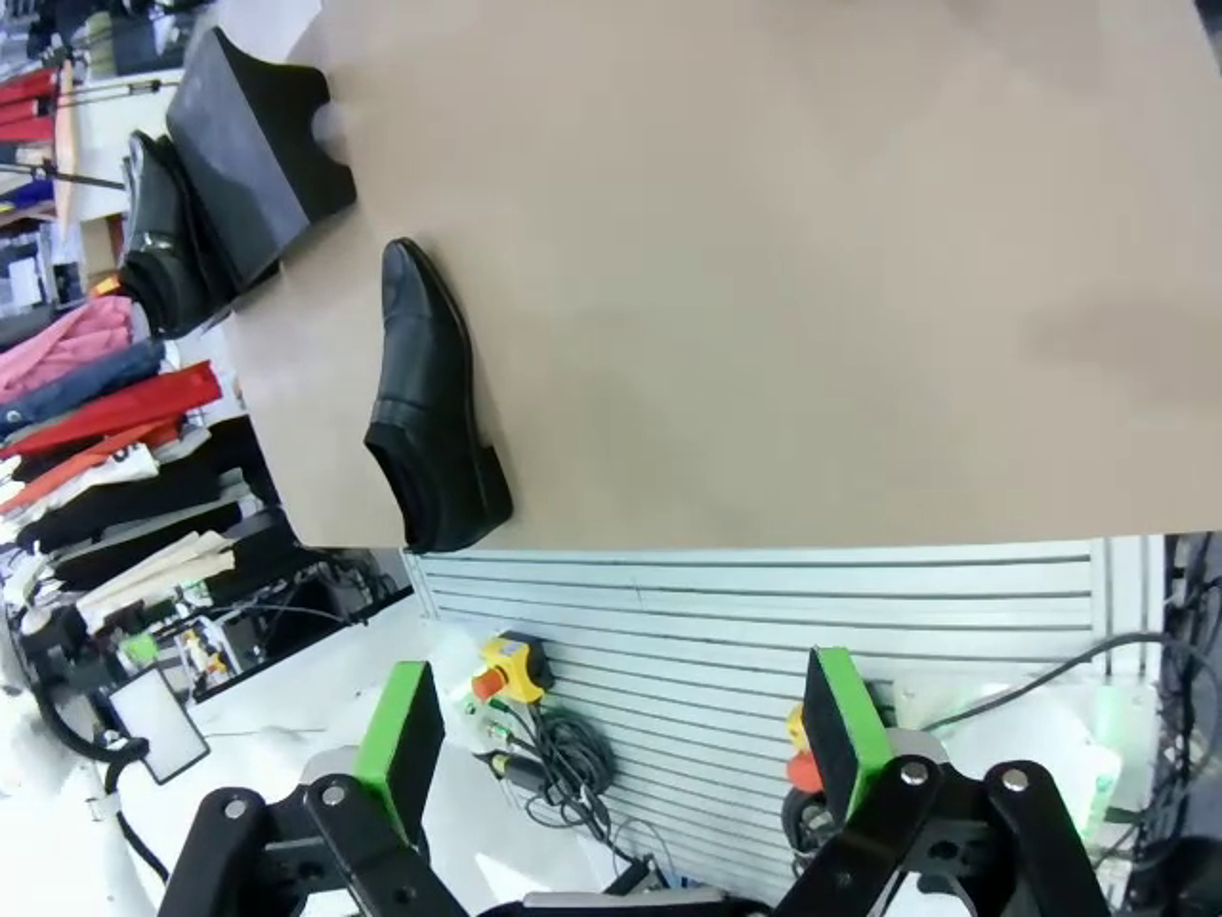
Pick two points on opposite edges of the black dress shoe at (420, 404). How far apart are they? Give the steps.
Physical span: about 26.4 cm
Opposite edges: (382, 258), (458, 550)
Span in the image = sqrt((458 - 382)^2 + (550 - 258)^2) = 302 px
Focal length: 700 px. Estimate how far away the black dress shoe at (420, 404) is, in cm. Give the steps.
Depth = focal length * physical span / span in the image = 700 * 26.4 / 302 = 61.2 cm
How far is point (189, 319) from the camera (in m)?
0.730
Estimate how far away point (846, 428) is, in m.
0.385
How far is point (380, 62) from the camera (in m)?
0.528
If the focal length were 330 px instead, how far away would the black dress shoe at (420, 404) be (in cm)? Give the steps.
Depth = focal length * physical span / span in the image = 330 * 26.4 / 302 = 28.8 cm
